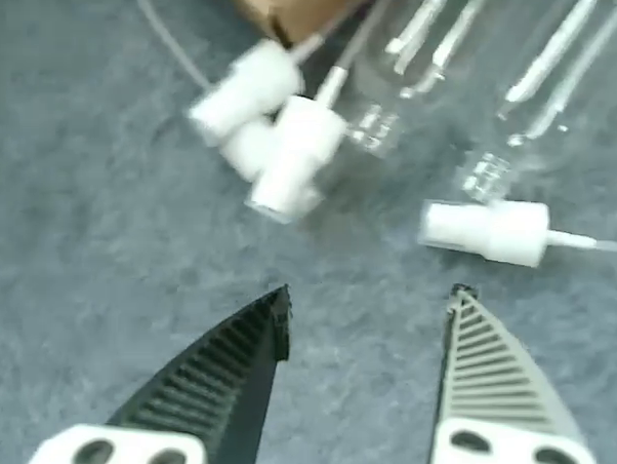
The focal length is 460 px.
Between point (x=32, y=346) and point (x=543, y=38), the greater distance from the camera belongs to point (x=32, y=346).
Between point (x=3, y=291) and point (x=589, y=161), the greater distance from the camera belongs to point (x=3, y=291).
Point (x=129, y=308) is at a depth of 21.1 centimeters.
